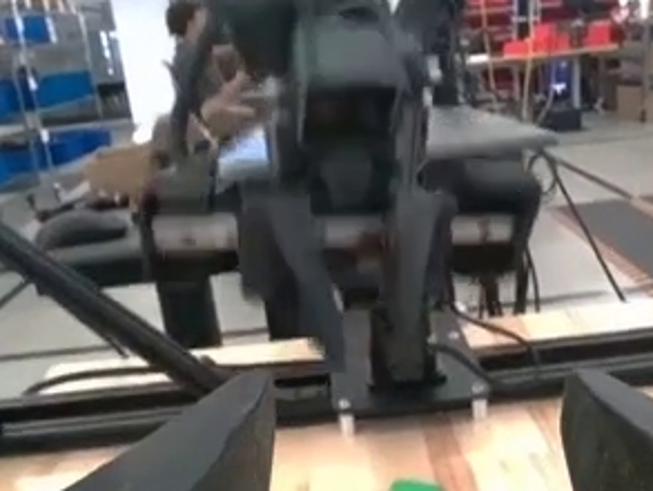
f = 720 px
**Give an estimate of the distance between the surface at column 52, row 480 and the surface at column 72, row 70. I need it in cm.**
434cm or so.

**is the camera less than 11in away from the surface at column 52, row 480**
Nope.

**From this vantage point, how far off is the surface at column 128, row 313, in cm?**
Around 57cm.

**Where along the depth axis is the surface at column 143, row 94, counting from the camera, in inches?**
Close to 180in.

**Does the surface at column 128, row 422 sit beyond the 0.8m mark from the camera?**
Nope.

